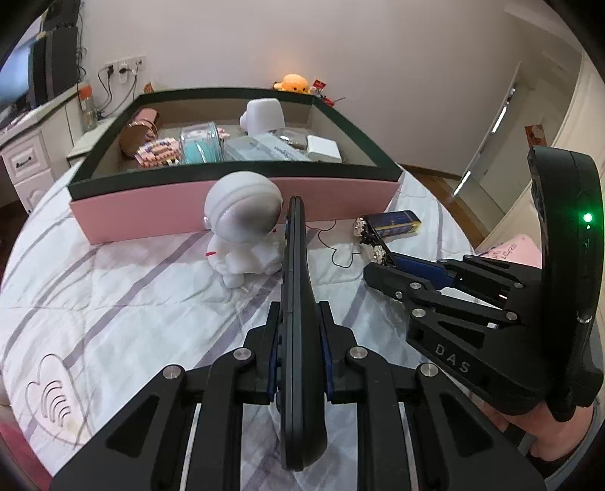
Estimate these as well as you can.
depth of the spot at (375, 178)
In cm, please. 19.1cm
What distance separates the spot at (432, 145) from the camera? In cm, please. 192.9cm
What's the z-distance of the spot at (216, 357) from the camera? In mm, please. 116mm
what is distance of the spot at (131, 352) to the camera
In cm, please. 10.1cm
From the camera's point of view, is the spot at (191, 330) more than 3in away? Yes
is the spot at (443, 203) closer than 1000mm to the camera No
